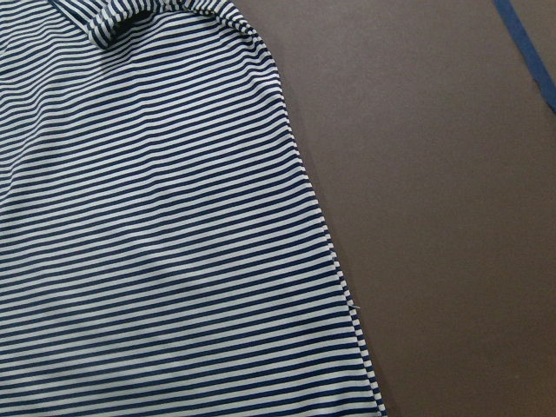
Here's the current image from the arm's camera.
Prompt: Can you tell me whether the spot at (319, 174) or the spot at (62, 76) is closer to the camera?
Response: The spot at (319, 174)

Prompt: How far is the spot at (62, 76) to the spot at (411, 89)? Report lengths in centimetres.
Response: Approx. 27.9 cm

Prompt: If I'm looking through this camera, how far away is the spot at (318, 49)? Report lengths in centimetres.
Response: Approx. 29.8 cm

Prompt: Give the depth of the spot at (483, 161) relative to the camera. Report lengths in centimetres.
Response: Approx. 25.9 cm

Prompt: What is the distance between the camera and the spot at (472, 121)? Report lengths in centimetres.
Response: Approx. 26.5 cm

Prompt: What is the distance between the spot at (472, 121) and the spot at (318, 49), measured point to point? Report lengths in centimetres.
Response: Approx. 12.0 cm

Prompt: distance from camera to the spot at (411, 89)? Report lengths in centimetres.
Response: Approx. 27.7 cm

